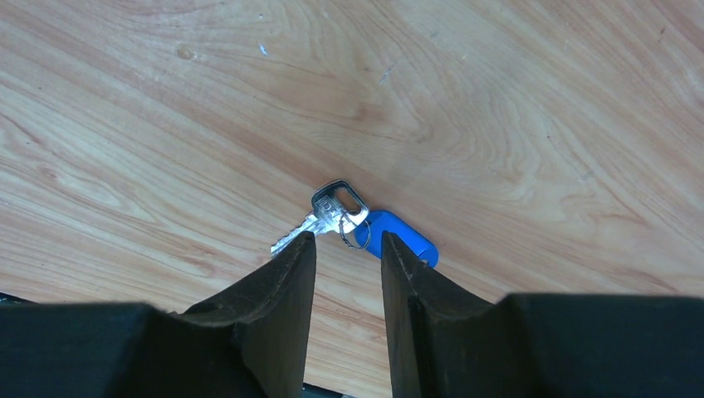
- silver key in frame: yep
